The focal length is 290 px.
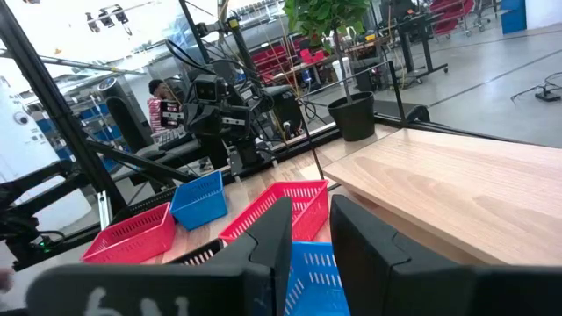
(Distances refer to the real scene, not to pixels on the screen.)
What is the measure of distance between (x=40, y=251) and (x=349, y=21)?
0.92m

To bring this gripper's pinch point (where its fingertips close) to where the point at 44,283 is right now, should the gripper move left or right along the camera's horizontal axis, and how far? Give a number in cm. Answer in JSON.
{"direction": "left", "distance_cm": 3.9}

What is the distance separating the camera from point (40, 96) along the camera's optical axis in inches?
22.70

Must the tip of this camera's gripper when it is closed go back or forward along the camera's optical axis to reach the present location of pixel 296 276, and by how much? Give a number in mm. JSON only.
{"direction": "forward", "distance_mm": 215}

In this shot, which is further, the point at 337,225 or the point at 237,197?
the point at 237,197

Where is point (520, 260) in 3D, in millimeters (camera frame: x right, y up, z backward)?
(174, -76, -212)

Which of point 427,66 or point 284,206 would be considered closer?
point 284,206

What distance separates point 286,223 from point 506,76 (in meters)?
3.93

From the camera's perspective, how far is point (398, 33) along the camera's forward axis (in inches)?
147.98

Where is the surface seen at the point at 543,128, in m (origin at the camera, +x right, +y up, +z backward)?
(1.705, 0.205, -1.887)

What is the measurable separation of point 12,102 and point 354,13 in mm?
3817

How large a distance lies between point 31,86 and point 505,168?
819mm

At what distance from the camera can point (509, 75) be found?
3047 mm

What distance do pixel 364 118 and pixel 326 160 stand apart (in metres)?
0.14

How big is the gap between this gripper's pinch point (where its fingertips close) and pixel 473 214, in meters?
0.24

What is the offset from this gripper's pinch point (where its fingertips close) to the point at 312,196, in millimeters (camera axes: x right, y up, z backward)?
(30, -42, -358)

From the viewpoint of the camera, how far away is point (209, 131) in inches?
22.89

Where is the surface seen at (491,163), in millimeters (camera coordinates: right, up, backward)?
(251, -5, -348)

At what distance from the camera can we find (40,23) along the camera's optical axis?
3.11 metres

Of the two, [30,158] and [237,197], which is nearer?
[237,197]

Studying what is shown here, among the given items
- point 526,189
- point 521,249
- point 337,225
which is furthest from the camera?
point 526,189

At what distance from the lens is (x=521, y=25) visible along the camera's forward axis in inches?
154.27

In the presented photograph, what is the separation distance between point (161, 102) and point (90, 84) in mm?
3597

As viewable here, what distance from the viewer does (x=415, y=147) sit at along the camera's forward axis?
1.533ft

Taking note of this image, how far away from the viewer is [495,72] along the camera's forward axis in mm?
3094

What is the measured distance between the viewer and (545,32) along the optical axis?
3.75 m

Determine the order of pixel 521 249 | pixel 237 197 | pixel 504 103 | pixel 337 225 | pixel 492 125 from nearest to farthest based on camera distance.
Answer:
pixel 337 225, pixel 521 249, pixel 237 197, pixel 492 125, pixel 504 103
